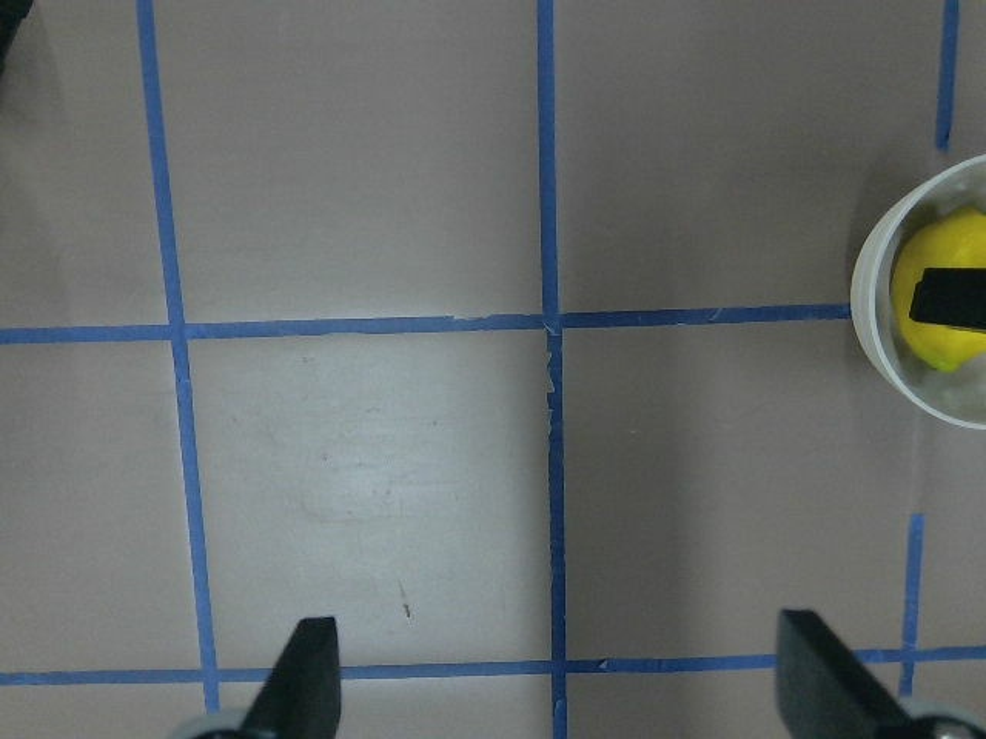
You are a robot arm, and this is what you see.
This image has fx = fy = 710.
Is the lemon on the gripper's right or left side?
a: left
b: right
b: right
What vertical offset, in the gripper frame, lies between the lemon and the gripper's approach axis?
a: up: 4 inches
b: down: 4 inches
a: up: 4 inches
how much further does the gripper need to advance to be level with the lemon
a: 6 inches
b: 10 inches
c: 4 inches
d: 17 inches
b: 10 inches
